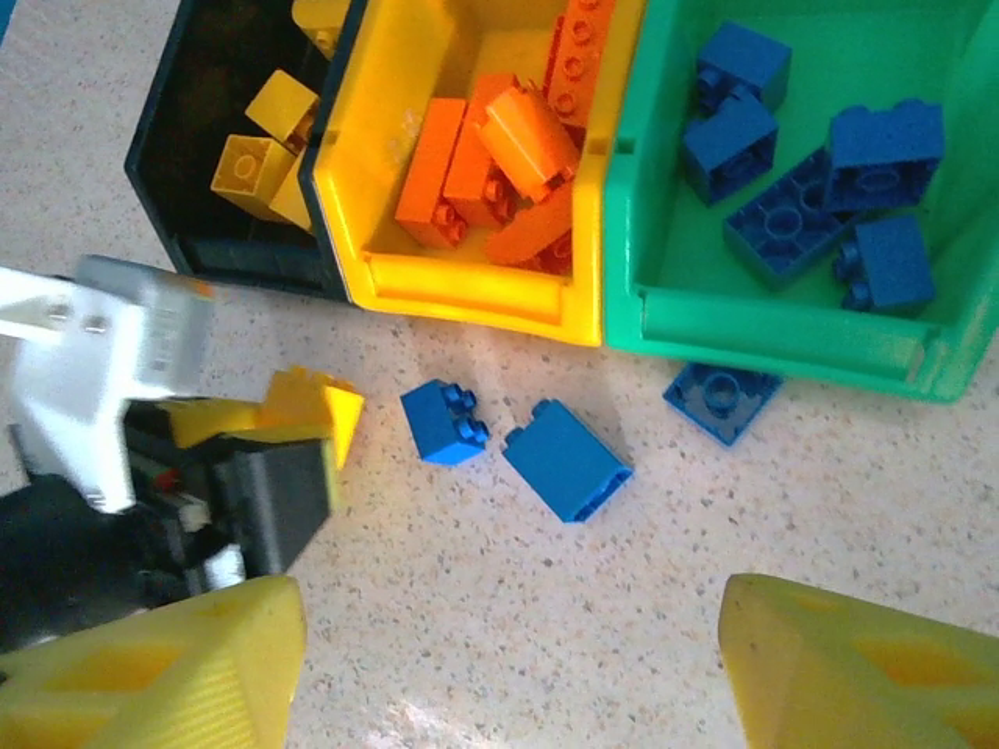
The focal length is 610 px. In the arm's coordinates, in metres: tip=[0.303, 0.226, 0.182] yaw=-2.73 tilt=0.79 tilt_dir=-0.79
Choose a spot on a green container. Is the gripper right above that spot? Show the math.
Green container: at (779, 320)
Where the gripper would land: (655, 569)
Gap right in the image ≈ 0.053 m
Gap up in the image ≈ 0.082 m
Image right, in the arm's axes = (cos(yaw), sin(yaw)) = (cos(-2.73), sin(-2.73)) = (-0.916, -0.400)
Image up, in the arm's axes = (-sin(yaw), cos(yaw)) = (0.400, -0.916)
Move = gap right × image right + gap up × image up = 0.053 × (-0.916, -0.400) + 0.082 × (0.400, -0.916) = (-0.016, -0.096) m
Goal = tip + move = (0.303, 0.226) + (-0.016, -0.096) = (0.287, 0.130) m
Distance to move = √((-0.016)² + (-0.096)²) = 0.097 m
Lined up (within 0.02 m)? 0.097 ≥ 0.02, so no
